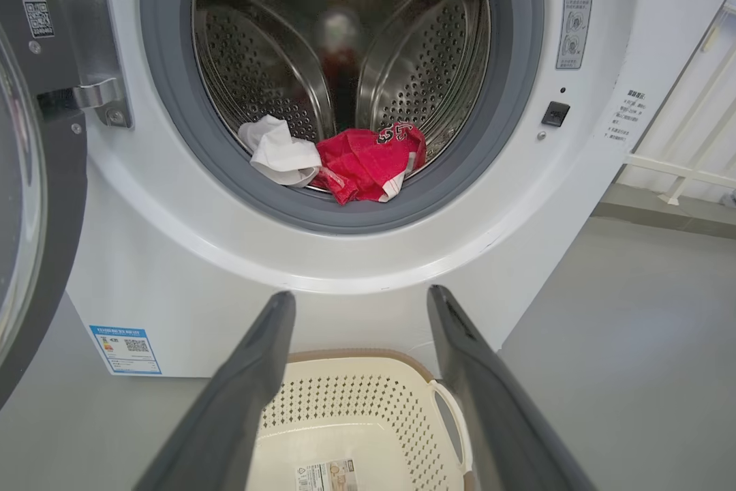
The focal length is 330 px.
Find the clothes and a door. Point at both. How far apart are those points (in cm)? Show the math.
Clothes: at (357, 164), depth ≈ 38.4 cm
Door: at (65, 225), depth ≈ 23.0 cm
Difference across the image ≈ 21.7 cm
Depth difference = 38.4 − 23.0 = 15.4 cm
Distance = √(difference across the image² + depth difference²) = √(21.7² + 15.4²) = 26.6 cm
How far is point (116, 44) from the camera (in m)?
0.235
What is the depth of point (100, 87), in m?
0.235
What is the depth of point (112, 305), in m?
0.362
